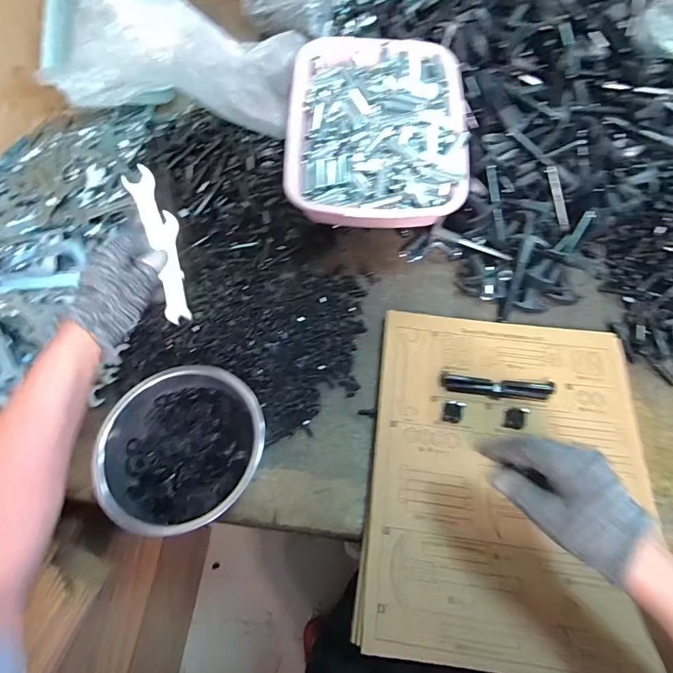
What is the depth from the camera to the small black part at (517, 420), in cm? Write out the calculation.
Edges: (503, 418), (528, 418)
Physical span across the view ≈ 2.9 cm
Span in the image = 528 - 503 = 25 px
Focal length ≈ 410 px
Depth = focal length * physical span / span in the image = 410 * 2.9 / 25 = 47.6 cm
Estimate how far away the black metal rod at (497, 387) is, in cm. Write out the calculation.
Edges: (439, 382), (553, 393)
Physical span across the view ≈ 13.9 cm
Span in the image = sqrt((553 - 439)^2 + (393 - 382)^2) = 115 px
Depth = focal length * physical span / span in the image = 410 * 13.9 / 115 = 49.6 cm
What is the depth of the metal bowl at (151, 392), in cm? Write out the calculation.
Edges: (92, 450), (262, 450)
Physical span across the view ≈ 18.5 cm
Span in the image = 262 - 92 = 170 px
Depth = focal length * physical span / span in the image = 410 * 18.5 / 170 = 44.6 cm
